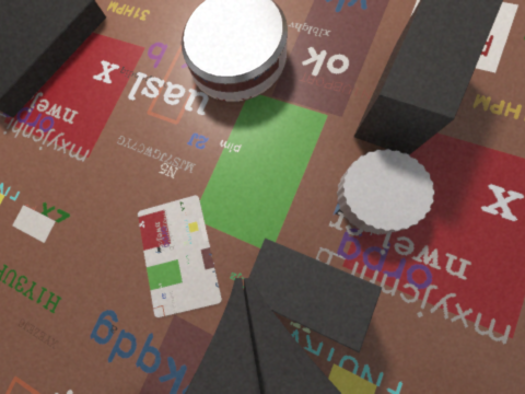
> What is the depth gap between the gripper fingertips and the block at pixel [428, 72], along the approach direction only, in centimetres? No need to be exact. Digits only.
7
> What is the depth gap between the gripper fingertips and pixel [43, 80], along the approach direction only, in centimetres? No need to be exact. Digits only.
20
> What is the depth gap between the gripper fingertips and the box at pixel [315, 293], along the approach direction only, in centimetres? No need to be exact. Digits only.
3
